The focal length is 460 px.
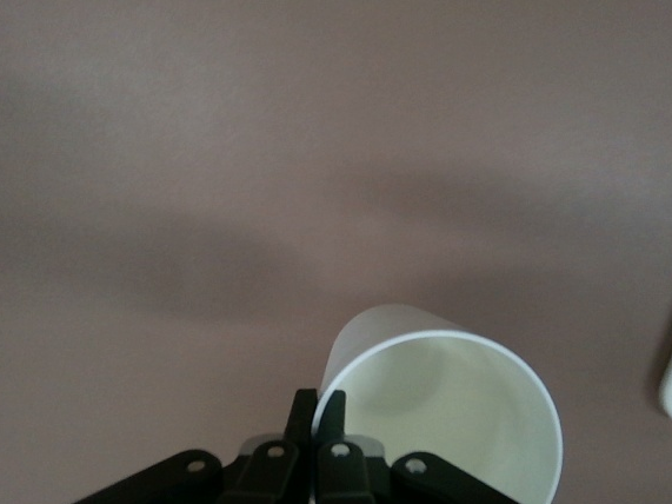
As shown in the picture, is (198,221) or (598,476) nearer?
(198,221)

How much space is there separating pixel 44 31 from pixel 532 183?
333 mm

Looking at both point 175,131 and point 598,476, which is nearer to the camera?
point 175,131

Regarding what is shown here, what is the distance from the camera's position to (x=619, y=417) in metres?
0.358

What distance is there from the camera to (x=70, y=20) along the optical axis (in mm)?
288

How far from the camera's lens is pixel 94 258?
32.2cm

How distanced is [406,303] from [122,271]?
0.668ft

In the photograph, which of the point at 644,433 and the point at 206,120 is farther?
the point at 644,433

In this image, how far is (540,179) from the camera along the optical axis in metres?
0.315

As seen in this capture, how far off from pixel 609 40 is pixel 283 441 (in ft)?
1.059

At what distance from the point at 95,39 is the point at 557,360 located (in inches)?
15.48

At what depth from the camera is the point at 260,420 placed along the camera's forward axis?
13.87 inches

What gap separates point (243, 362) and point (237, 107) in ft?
0.595

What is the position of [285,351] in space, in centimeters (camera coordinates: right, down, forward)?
(-3.8, 7.4, 34.0)

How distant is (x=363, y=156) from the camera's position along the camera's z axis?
31.0 cm

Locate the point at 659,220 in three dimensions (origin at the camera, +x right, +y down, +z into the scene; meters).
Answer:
(0.235, -0.023, 0.323)

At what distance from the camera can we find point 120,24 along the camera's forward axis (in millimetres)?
289

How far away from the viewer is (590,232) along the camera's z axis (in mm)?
324

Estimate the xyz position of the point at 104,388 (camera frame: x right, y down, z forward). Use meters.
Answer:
(-0.175, 0.102, 0.344)

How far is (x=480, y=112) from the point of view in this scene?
305 mm

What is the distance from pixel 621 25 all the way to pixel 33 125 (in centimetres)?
39.1
